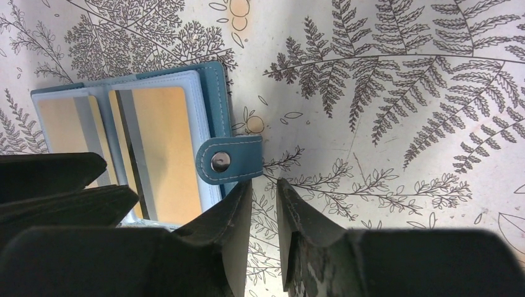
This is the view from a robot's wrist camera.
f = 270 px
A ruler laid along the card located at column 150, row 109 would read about 8.5 centimetres.
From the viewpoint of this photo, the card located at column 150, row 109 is 15.1 centimetres away.
